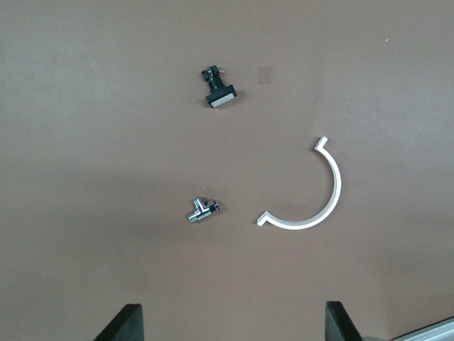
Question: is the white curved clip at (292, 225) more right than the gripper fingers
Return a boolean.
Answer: true

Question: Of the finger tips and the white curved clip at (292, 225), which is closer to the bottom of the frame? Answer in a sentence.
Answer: The finger tips are nearer the bottom of the frame than the white curved clip at (292, 225).

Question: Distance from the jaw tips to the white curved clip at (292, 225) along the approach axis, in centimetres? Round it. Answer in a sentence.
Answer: The white curved clip at (292, 225) lies ahead of the gripper tips, along the gripper axis, by 39 centimetres.

